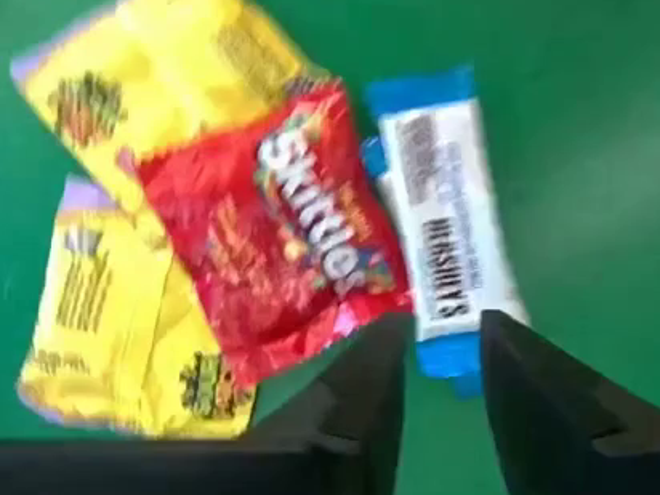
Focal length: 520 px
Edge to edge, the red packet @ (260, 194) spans 2.6 inches.
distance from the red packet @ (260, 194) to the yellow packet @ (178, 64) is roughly 2.0 inches
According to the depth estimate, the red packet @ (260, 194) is 6.5 inches from the camera.
